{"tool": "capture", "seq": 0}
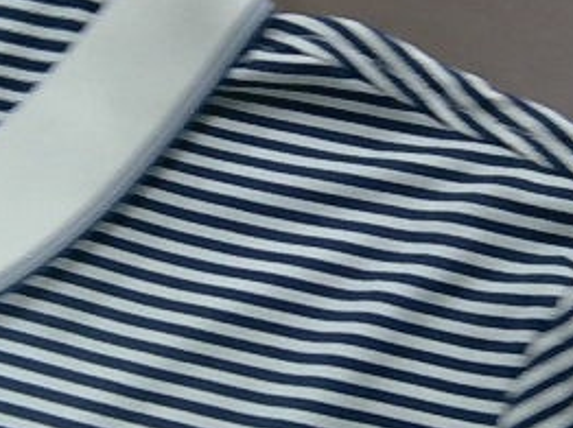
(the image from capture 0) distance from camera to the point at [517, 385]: 0.241 m.
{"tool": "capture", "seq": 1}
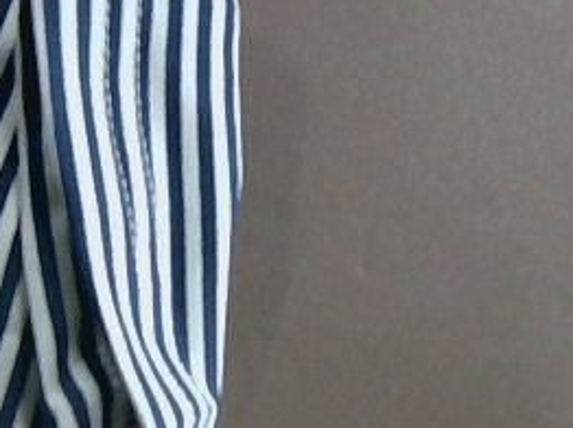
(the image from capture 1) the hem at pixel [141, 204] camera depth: 0.197 m.
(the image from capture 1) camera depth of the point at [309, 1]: 0.222 m.
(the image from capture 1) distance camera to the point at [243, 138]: 0.214 m.
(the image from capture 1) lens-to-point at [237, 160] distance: 0.206 m.
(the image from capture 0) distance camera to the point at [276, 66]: 0.268 m.
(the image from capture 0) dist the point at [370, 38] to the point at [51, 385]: 0.122 m.
